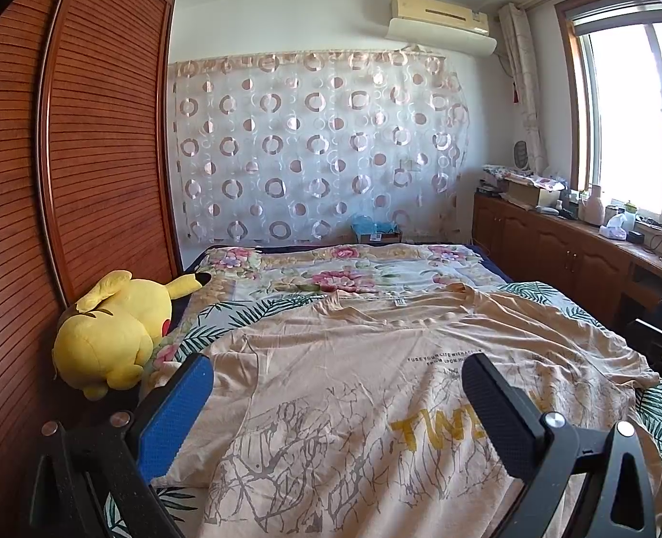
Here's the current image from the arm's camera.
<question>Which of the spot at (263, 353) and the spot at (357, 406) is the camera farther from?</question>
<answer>the spot at (263, 353)</answer>
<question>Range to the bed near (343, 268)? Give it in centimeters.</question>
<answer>134.4 cm</answer>
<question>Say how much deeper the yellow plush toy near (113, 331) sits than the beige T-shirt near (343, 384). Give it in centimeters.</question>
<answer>19.7 cm</answer>
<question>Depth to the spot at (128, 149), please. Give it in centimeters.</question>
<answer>82.6 cm</answer>
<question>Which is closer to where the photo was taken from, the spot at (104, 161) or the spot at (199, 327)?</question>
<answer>the spot at (199, 327)</answer>
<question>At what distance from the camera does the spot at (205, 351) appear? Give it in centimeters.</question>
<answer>35.0 cm</answer>
